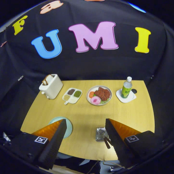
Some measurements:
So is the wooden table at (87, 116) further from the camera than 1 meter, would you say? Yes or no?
no
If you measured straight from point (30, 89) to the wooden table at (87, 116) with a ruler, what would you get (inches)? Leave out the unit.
41.2
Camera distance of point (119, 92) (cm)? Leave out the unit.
60.5
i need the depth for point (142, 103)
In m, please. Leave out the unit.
0.483
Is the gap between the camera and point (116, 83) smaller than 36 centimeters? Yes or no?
no
